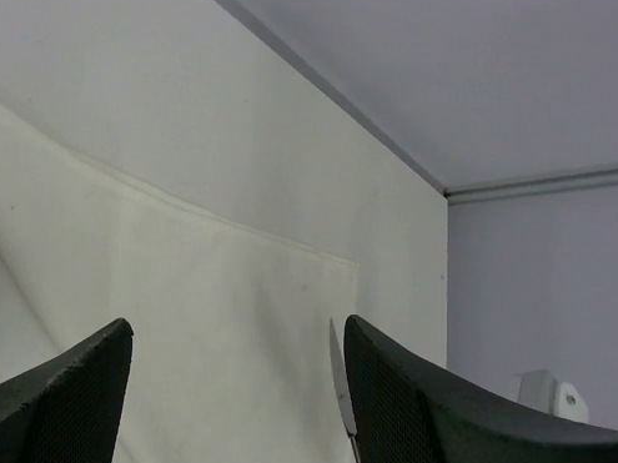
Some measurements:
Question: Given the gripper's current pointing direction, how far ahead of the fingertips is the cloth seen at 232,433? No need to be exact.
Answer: 0.07 meters

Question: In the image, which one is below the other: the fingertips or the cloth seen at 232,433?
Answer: the cloth seen at 232,433

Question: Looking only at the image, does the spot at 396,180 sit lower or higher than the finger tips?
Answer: higher

